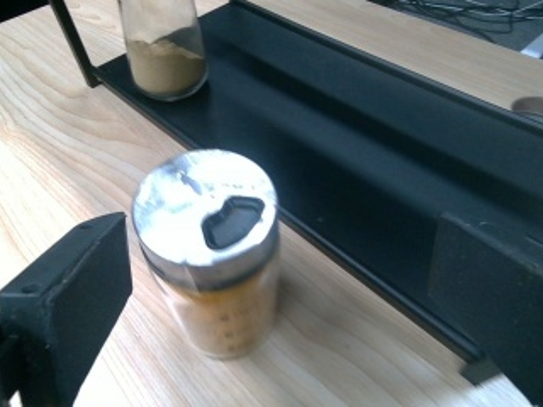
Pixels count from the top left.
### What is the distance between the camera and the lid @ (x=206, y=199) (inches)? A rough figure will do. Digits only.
5

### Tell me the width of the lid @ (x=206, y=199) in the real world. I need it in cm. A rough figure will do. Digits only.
5

